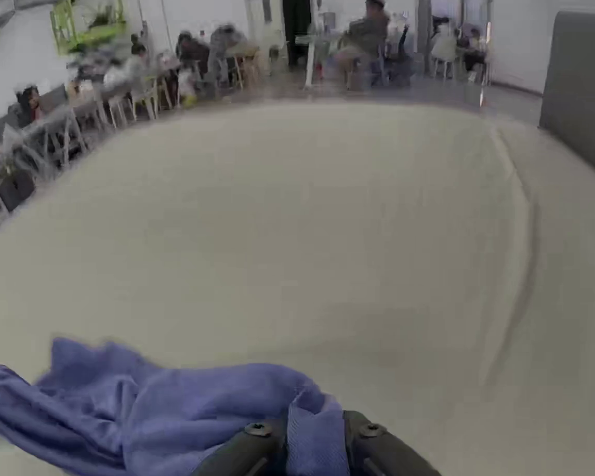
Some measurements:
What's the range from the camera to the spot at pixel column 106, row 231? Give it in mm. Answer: The spot at pixel column 106, row 231 sits about 510 mm away.
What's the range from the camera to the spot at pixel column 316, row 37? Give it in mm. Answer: The spot at pixel column 316, row 37 sits about 3514 mm away.
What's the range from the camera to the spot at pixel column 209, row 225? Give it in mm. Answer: The spot at pixel column 209, row 225 sits about 464 mm away.
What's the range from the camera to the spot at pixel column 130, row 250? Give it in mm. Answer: The spot at pixel column 130, row 250 sits about 444 mm away.
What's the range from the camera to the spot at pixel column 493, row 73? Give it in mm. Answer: The spot at pixel column 493, row 73 sits about 5116 mm away.
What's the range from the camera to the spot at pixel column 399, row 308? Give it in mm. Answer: The spot at pixel column 399, row 308 sits about 295 mm away.
